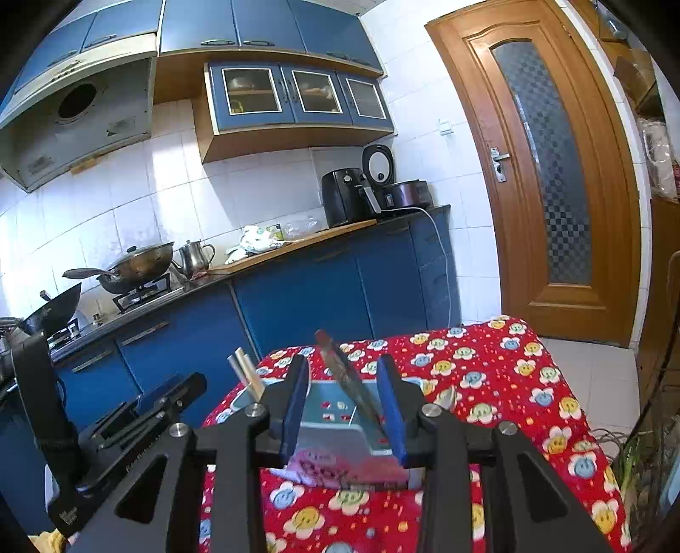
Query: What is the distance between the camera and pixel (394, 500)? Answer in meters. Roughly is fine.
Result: 0.20 meters
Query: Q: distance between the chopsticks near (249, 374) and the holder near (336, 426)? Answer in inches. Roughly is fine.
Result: 5 inches
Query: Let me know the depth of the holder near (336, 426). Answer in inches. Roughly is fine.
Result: 8 inches
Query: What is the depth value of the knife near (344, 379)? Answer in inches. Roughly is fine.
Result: 9 inches
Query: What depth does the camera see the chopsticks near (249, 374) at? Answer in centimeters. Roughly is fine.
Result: 28 centimeters
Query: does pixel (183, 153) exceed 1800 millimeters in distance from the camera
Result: no
